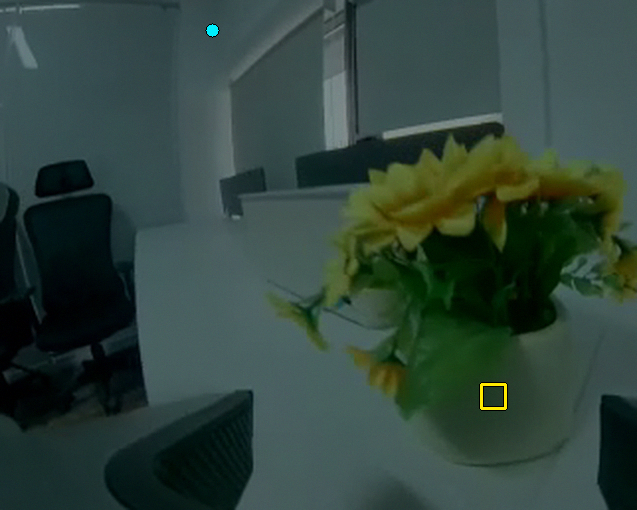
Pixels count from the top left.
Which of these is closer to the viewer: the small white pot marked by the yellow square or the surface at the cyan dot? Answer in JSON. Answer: {"result": "small white pot marked by the yellow square"}
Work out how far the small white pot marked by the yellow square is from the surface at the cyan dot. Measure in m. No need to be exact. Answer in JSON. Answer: {"result_m": 2.77}
